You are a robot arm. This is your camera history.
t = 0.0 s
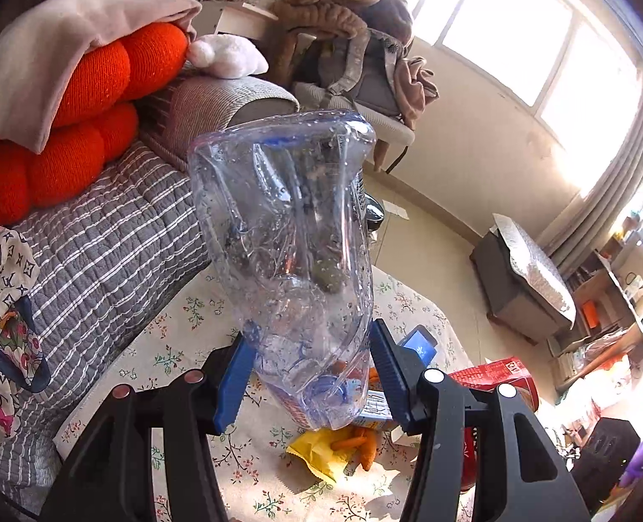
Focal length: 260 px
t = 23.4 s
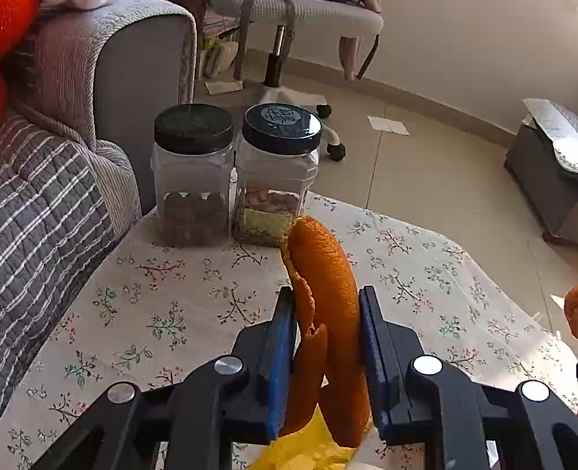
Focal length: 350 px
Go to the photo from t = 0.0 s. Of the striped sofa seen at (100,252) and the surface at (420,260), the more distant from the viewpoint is the surface at (420,260).
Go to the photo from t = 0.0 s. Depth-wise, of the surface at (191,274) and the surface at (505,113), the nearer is the surface at (191,274).
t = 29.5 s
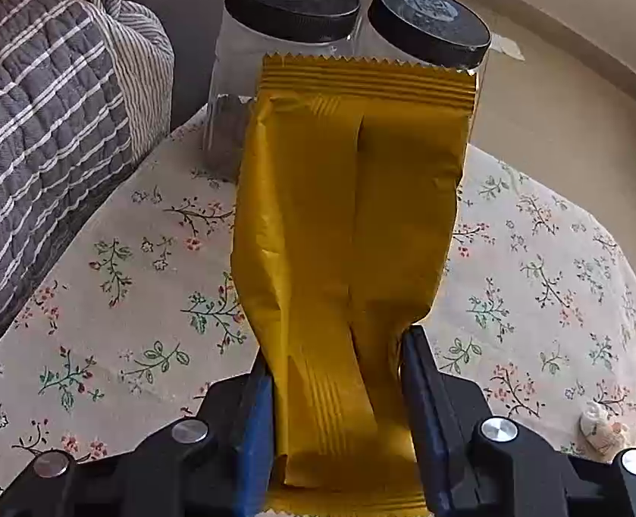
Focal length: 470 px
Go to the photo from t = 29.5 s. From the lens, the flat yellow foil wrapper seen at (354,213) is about 10.8 centimetres away.
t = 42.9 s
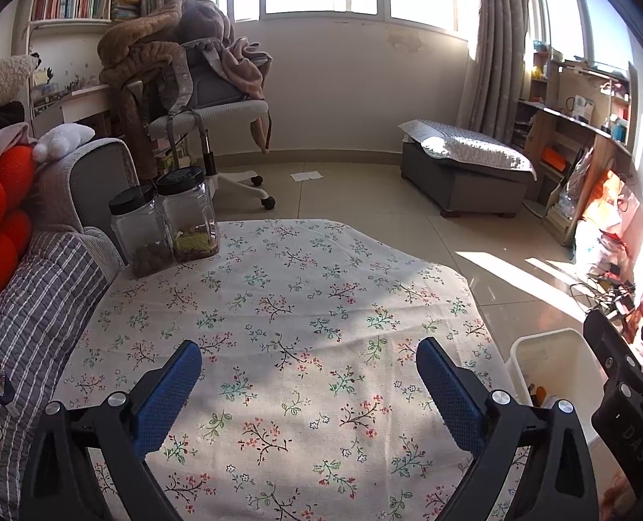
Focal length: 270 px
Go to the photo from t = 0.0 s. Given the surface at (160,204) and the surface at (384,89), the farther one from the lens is the surface at (384,89).
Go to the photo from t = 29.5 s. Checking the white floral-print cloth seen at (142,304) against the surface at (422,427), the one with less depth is the surface at (422,427).
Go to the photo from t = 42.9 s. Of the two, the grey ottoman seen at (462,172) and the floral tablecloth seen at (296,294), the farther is the grey ottoman.
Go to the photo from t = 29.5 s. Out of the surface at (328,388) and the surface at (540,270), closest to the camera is the surface at (328,388).
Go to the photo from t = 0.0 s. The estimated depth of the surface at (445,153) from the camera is 146.5 centimetres.
